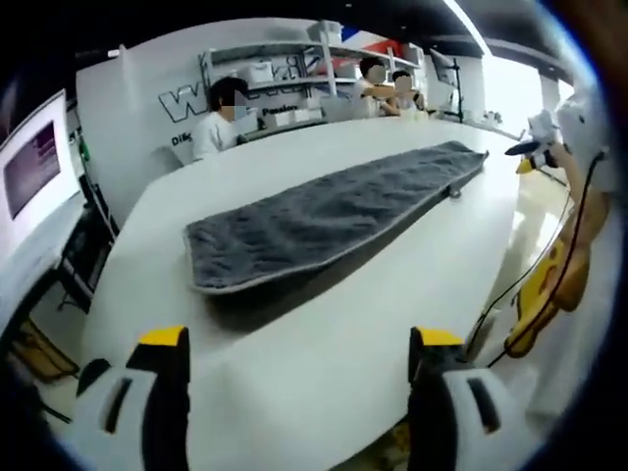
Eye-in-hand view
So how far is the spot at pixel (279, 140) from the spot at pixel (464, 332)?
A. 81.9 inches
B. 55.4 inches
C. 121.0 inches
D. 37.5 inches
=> D
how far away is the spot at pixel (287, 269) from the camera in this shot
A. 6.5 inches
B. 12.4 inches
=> A
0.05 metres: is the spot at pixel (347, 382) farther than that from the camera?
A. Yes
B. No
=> A
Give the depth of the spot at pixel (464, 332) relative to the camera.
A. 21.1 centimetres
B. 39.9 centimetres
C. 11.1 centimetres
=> C
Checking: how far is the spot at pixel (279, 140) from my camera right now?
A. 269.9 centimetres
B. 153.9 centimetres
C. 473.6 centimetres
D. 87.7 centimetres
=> D
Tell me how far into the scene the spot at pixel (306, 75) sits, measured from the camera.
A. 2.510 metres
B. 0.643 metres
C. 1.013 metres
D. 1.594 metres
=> A
